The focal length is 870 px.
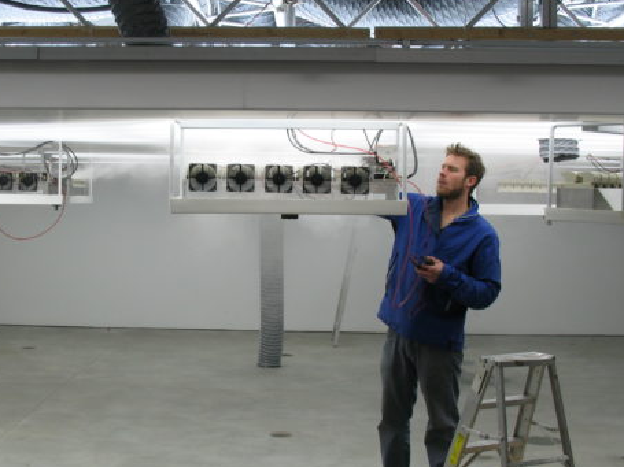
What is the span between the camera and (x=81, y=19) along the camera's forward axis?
394 centimetres

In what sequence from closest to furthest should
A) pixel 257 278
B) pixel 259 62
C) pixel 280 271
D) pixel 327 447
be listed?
pixel 259 62 → pixel 327 447 → pixel 280 271 → pixel 257 278

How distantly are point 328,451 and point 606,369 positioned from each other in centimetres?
402

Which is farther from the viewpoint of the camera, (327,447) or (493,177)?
(493,177)

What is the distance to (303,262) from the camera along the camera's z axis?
10004mm

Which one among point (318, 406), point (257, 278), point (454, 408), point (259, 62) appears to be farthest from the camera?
point (257, 278)

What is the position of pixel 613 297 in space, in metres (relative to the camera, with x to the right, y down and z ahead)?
(3.37, 0.72, 10.26)

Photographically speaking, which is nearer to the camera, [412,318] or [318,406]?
[412,318]

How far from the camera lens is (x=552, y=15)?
4.09 meters

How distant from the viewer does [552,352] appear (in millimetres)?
8928

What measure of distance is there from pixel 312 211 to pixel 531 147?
9.86 feet

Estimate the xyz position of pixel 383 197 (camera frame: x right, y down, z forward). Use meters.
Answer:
(0.32, -0.16, 4.02)

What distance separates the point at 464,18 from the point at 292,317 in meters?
4.50

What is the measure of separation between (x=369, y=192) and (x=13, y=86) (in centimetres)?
168

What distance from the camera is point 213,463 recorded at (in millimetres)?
4940

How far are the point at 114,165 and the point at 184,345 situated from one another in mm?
2431

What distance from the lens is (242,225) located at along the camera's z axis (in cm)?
1000

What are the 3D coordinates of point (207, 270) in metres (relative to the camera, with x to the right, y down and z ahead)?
(-1.20, 0.42, 9.95)

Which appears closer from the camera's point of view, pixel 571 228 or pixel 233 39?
pixel 233 39

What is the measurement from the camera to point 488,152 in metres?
7.49

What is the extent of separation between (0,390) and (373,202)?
4.00 meters

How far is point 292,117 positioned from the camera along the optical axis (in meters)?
3.85

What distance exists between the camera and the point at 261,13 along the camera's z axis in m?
6.42
